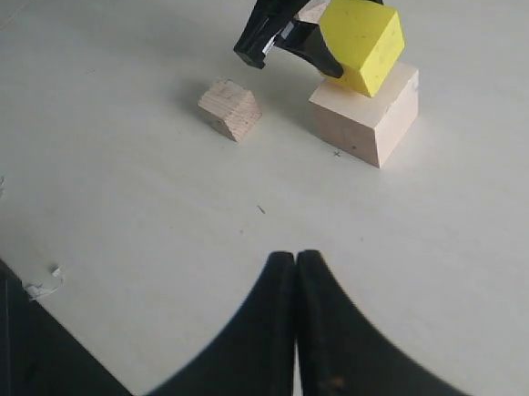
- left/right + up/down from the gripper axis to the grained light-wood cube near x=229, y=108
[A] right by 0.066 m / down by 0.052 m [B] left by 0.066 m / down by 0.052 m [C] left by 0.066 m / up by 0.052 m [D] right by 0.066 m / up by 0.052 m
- [B] left by 0.066 m / down by 0.052 m
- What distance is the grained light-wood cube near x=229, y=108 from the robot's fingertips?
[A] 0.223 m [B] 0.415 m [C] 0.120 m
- [B] 0.415 m
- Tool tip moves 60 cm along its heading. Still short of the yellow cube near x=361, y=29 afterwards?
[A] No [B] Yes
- [A] No
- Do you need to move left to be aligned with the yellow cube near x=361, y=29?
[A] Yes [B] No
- [B] No
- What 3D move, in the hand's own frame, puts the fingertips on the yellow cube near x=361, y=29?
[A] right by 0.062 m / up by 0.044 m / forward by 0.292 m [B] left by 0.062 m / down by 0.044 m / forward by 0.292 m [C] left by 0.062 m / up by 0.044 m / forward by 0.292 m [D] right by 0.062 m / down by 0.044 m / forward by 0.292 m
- [A] right by 0.062 m / up by 0.044 m / forward by 0.292 m
